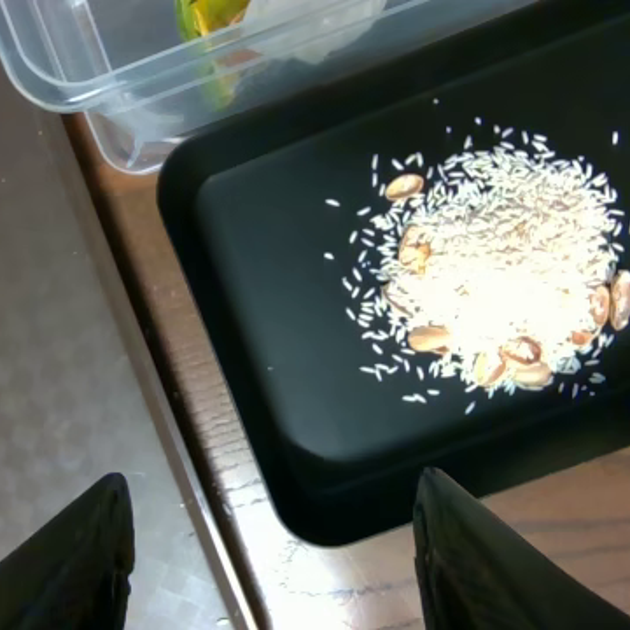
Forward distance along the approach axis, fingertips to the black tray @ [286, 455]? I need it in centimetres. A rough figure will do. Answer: 16 cm
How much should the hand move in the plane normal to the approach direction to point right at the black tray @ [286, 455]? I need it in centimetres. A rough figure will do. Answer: 1 cm to the right / 11 cm down
